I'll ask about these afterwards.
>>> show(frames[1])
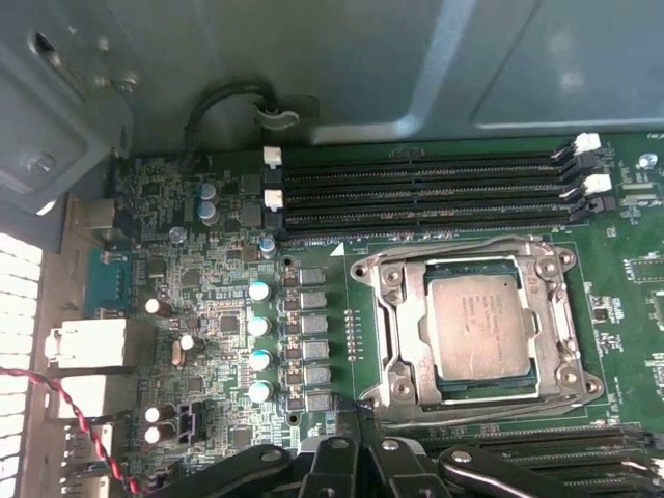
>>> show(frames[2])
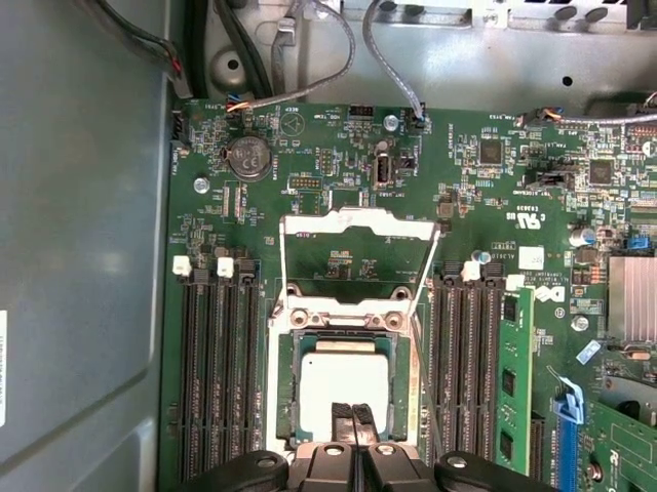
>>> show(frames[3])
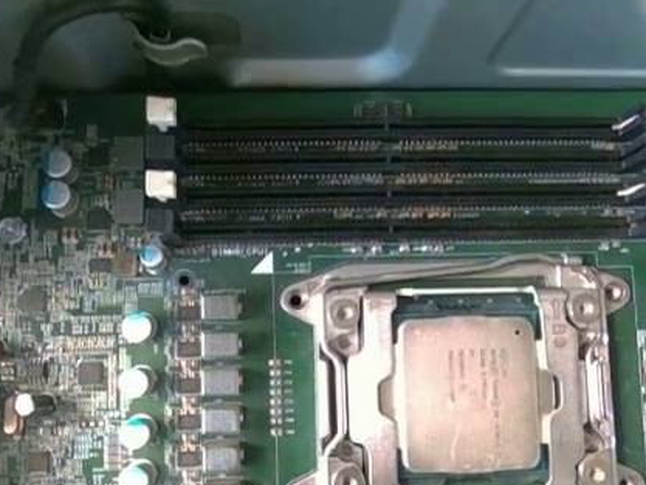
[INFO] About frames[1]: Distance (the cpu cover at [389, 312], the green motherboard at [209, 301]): 7.9 centimeters.
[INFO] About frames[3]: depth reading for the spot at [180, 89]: 18.7 centimeters.
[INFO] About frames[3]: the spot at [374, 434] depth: 16.4 centimeters.
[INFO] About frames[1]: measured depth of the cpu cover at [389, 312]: 17.5 centimeters.
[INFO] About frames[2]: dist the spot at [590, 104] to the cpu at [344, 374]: 20.1 centimeters.
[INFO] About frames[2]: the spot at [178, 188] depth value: 20.4 centimeters.
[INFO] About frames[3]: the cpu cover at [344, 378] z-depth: 16.8 centimeters.
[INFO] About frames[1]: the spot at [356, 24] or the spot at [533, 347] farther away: The spot at [533, 347].
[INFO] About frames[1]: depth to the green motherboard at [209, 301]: 18.0 centimeters.
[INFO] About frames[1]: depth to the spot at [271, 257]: 18.5 centimeters.
